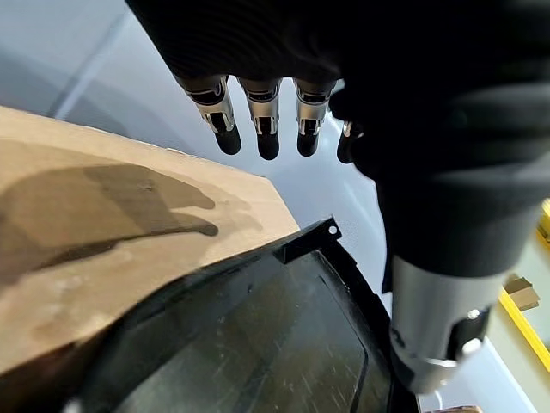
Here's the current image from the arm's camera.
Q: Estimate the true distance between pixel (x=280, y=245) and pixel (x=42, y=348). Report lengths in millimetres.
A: They're about 104 millimetres apart.
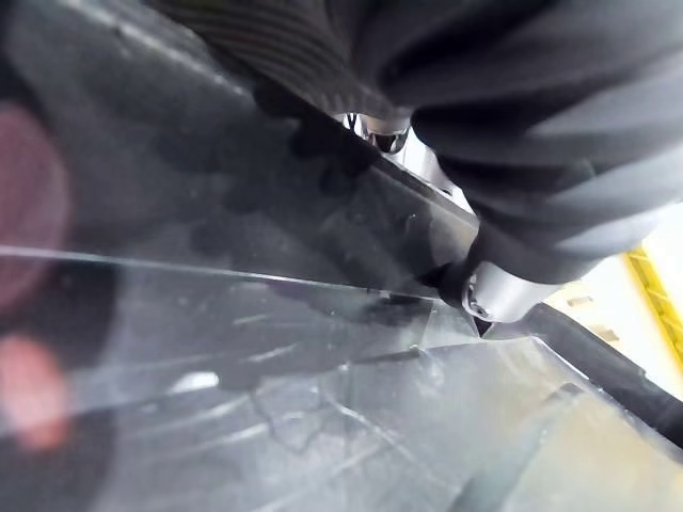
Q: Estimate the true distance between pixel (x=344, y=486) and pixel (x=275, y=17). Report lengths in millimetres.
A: They're about 99 millimetres apart.
